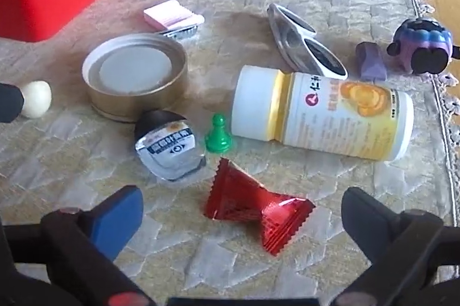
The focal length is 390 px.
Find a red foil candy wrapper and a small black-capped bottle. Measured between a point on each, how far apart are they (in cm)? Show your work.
Red foil candy wrapper: at (258, 210), depth ≈ 18.2 cm
Small black-capped bottle: at (170, 145), depth ≈ 21.7 cm
Offset across the image ≈ 5.6 cm
Depth offset = 21.7 − 18.2 = 3.5 cm
Straight-line distance = √(offset across the image² + depth offset²) = √(5.6² + 3.5²) = 6.6 cm
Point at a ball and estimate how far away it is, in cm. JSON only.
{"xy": [37, 98], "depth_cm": 23.8}
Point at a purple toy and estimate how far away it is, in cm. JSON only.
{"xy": [424, 46], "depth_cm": 27.3}
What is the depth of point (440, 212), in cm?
20.3
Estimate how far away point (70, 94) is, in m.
0.27
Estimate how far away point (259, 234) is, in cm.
19.3
